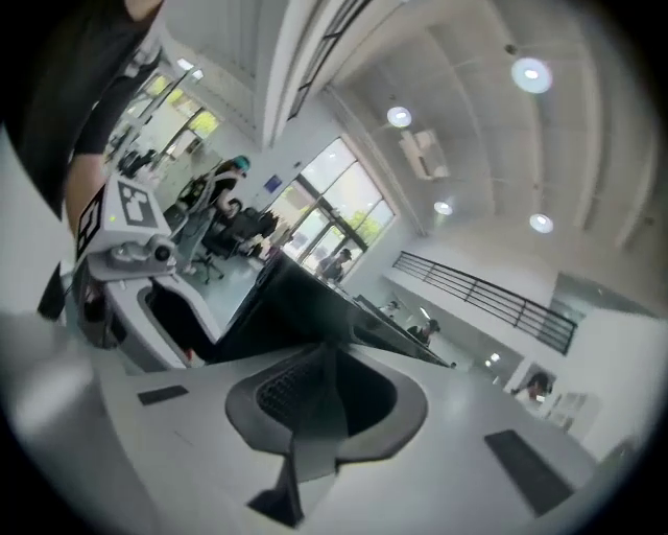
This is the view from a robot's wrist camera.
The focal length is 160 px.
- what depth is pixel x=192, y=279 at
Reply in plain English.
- 2.57 metres, roughly.
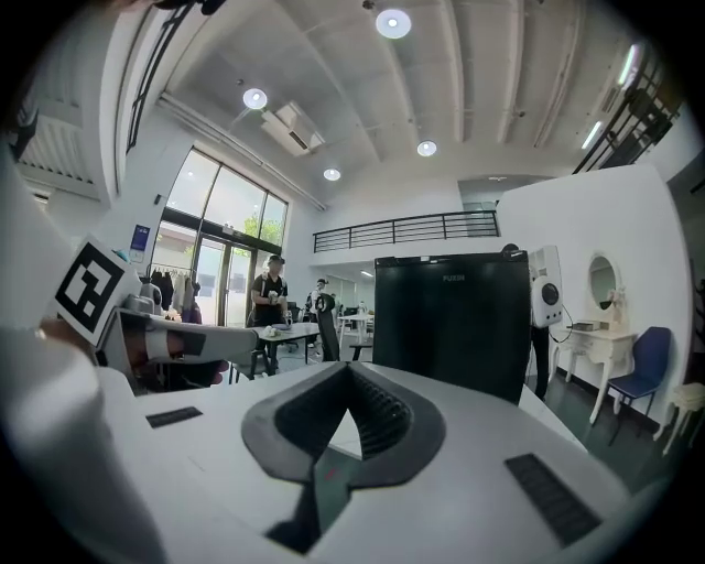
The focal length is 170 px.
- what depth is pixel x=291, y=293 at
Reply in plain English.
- 5.40 metres, roughly.
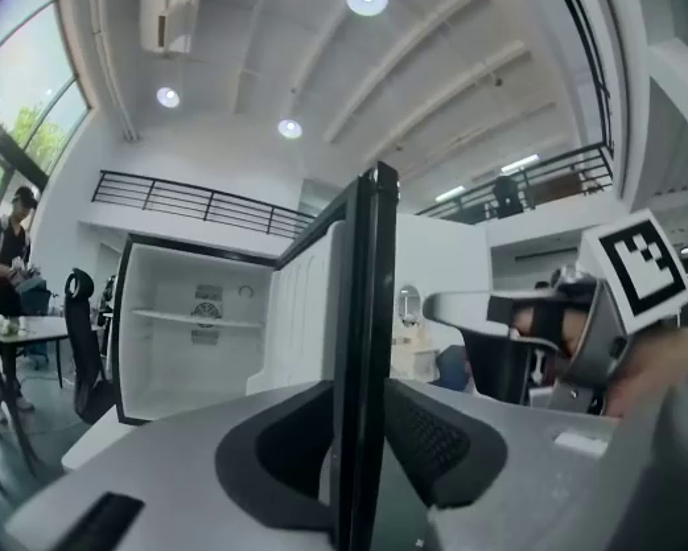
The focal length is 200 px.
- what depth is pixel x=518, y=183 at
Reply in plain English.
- 2.84 metres, roughly.
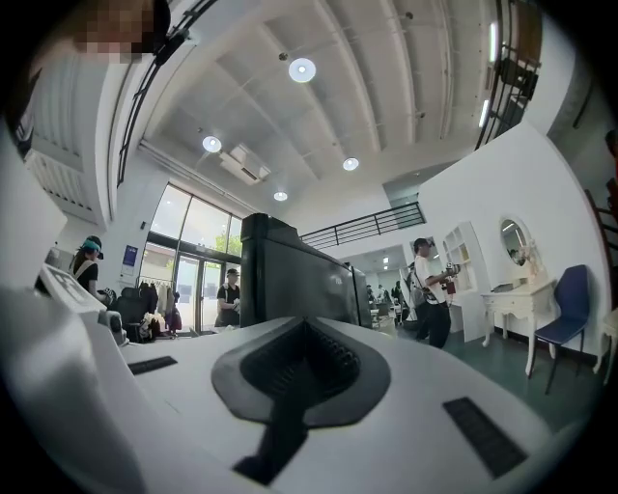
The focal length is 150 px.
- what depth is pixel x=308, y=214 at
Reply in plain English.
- 6.46 metres, roughly.
